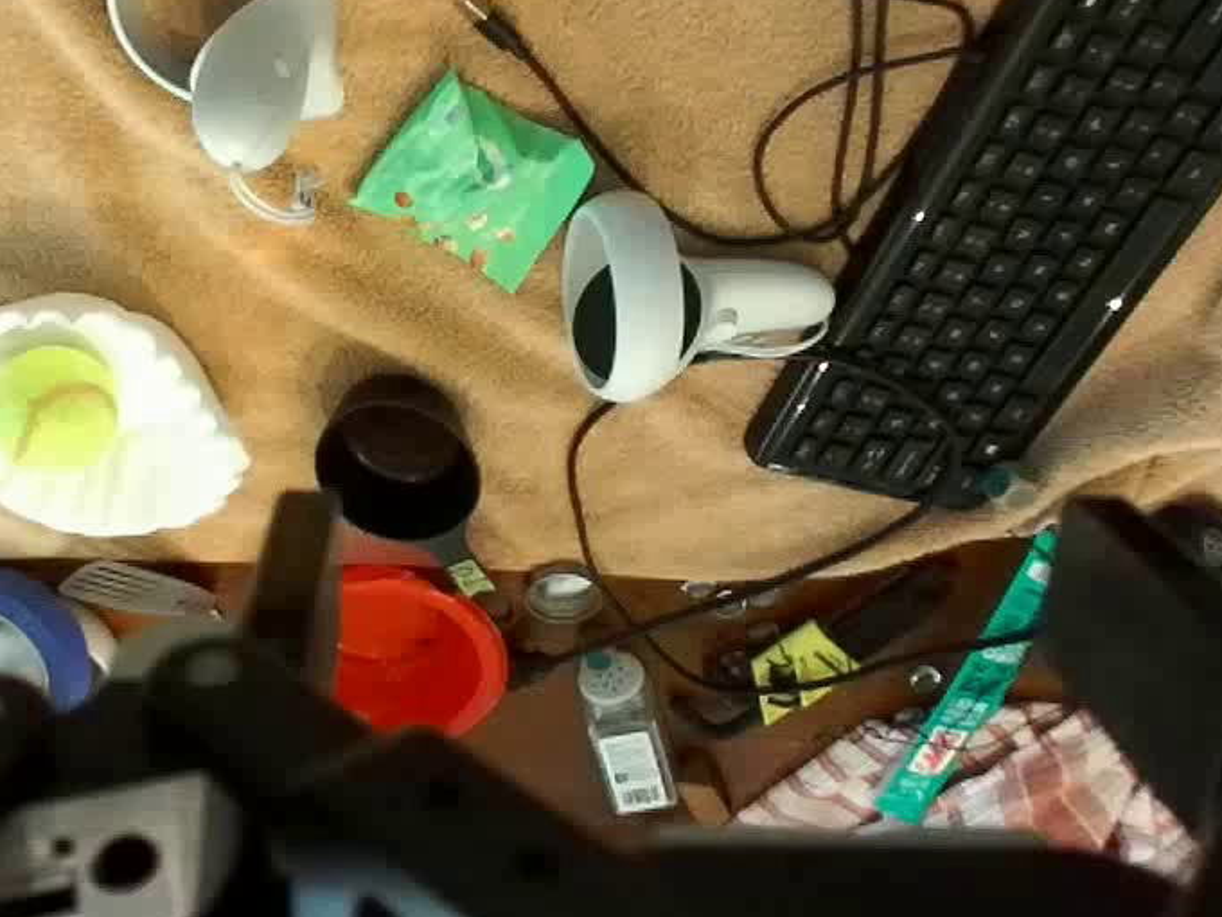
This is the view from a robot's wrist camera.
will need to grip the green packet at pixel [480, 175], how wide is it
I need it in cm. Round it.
8 cm
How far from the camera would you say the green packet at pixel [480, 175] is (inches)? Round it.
23 in
